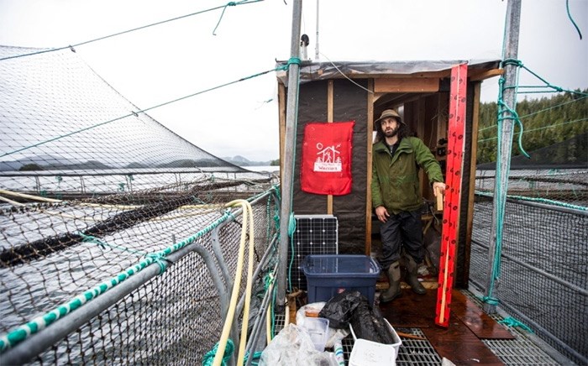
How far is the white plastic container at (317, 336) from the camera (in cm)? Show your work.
Edges: (318, 317), (318, 350)
Physical size ≈ 32.8 cm
Size in pixels = 350 − 317 = 33 px
Focal length ≈ 250 px
Depth = focal length × physical size ÷ size in pixels = 250 × 32.8 ÷ 33 = 248.5 cm
